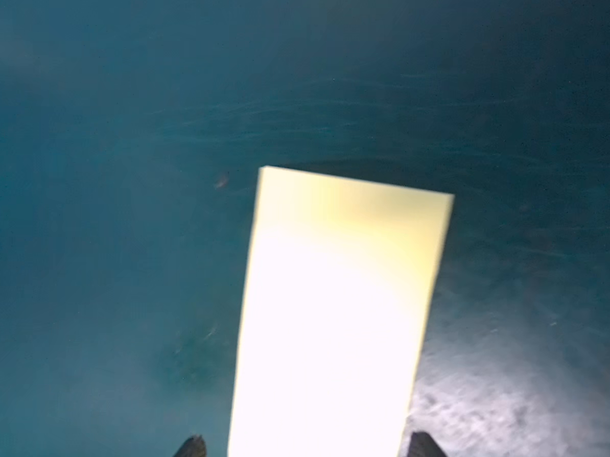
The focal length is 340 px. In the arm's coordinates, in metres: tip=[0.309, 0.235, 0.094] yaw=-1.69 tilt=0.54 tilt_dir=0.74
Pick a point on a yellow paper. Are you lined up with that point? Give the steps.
Yellow paper: pixel (347, 240)
Where the gripper would land: (363, 349)
Offset right in the image ≈ -0.009 m
Offset up in the image ≈ 0.050 m
Image right, in the arm's axes = (cos(yaw), sin(yaw)) = (cos(-1.69), sin(-1.69)) = (-0.119, -0.993)
Image up, in the arm's axes = (-sin(yaw), cos(yaw)) = (0.993, -0.119)
Move = offset right × image right + offset up × image up = -0.009 × (-0.119, -0.993) + 0.050 × (0.993, -0.119) = (0.051, 0.003) m
Target = tip + move = (0.309, 0.235) + (0.051, 0.003) = (0.360, 0.238) m
Distance to move = √(0.051² + 0.003²) = 0.051 m
Lined up (within 0.02 m)? 0.051 ≥ 0.02, so no
